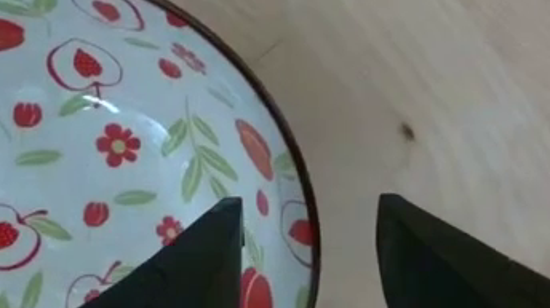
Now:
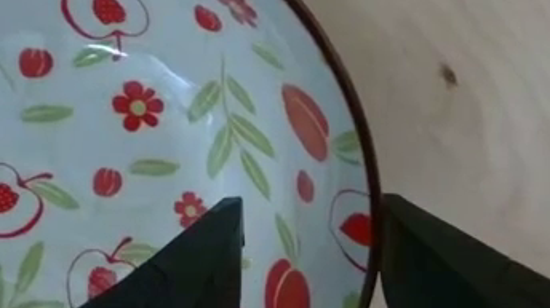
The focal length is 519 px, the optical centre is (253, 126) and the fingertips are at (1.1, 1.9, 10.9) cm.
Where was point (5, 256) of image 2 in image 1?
[10, 286]
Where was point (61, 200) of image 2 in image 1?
[56, 232]
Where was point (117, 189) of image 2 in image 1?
[104, 219]
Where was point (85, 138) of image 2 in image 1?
[74, 176]
